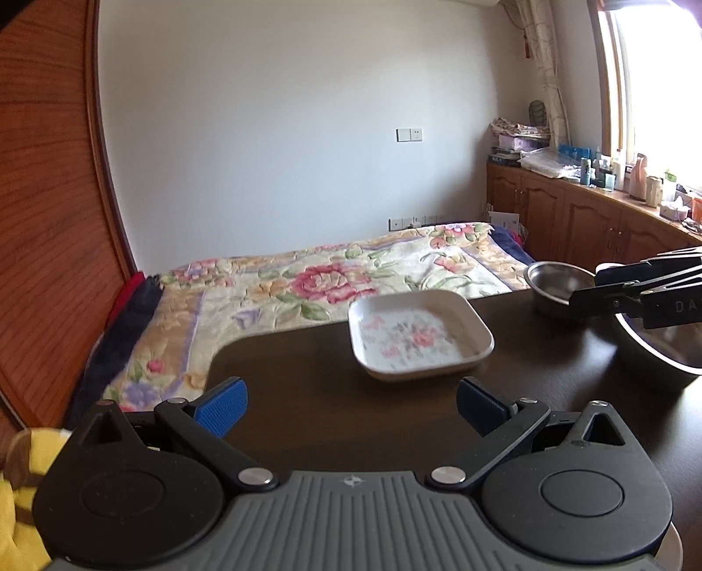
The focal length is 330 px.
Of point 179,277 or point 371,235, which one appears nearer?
point 179,277

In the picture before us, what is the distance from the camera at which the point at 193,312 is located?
3.014 feet

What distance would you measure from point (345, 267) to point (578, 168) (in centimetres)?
146.7

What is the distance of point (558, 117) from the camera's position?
153.9 cm

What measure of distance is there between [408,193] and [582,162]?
45.24 inches

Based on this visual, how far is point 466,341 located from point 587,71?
6.958 ft

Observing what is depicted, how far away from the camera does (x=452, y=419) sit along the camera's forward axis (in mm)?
267

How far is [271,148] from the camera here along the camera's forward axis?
5.774 feet

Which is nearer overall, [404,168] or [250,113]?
[250,113]

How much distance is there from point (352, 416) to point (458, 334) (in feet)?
0.538

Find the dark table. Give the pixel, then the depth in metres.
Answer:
(307,378), 0.328 metres

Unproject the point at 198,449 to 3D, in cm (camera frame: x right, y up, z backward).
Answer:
(-3.9, -3.5, -6.8)

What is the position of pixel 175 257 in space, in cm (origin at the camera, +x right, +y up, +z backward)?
(-120.3, 32.3, -193.1)

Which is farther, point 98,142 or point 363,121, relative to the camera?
point 363,121

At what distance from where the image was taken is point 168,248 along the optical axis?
6.213 ft

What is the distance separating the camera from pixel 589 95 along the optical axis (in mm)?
1292

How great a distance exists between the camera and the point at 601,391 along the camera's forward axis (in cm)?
26.0

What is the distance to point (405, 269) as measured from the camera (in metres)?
1.153
